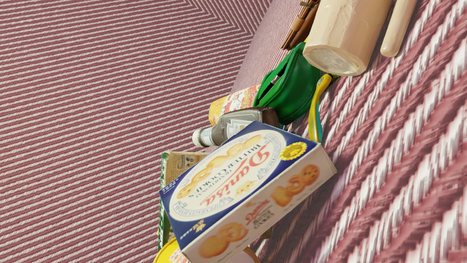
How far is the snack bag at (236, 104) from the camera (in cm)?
84.9
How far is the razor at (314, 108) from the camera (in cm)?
46.4
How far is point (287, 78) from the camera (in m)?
0.546
